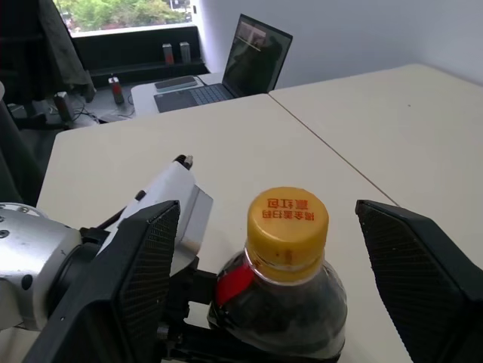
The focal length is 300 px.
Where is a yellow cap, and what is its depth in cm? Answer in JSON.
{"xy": [287, 217], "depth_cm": 10.1}
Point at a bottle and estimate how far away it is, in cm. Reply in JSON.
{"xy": [279, 299], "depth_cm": 11.5}
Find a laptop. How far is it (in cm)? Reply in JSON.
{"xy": [260, 45], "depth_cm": 85.9}
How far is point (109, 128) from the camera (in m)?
0.50
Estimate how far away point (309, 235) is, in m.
0.10
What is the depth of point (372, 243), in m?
0.09
